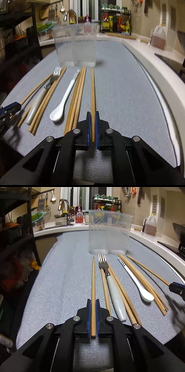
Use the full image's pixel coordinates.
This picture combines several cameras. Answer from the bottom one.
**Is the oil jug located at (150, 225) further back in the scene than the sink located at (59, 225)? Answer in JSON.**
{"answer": false}

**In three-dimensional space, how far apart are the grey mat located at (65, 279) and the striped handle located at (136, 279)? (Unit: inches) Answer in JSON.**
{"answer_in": 6}

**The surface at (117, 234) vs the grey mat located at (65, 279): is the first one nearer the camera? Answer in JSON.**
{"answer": false}

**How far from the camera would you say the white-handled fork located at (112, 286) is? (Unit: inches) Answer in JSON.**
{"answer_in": 6}

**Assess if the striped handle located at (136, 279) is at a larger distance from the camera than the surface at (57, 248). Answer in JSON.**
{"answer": false}

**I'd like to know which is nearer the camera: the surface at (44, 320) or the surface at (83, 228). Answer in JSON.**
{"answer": "surface at (44, 320)"}

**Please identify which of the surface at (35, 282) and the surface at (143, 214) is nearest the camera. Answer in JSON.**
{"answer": "surface at (35, 282)"}

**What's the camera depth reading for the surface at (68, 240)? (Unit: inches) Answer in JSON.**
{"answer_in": 17}

